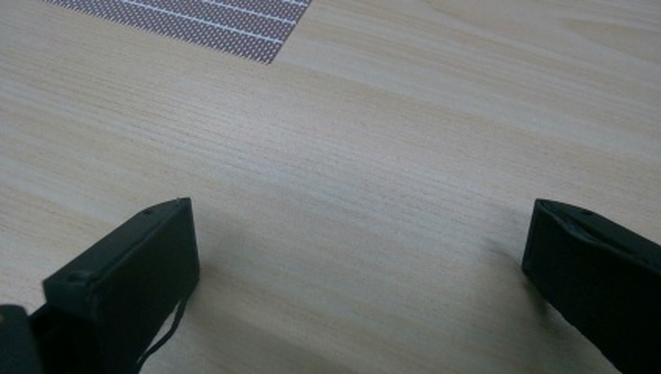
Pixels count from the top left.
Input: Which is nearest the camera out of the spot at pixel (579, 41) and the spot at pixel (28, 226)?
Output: The spot at pixel (28, 226) is in front.
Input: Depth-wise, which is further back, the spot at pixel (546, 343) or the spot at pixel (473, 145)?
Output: I'd go with the spot at pixel (473, 145).
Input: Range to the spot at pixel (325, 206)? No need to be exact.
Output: It's roughly 106 millimetres from the lens.
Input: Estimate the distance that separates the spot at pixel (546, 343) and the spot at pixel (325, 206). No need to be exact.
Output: The distance is about 71 millimetres.
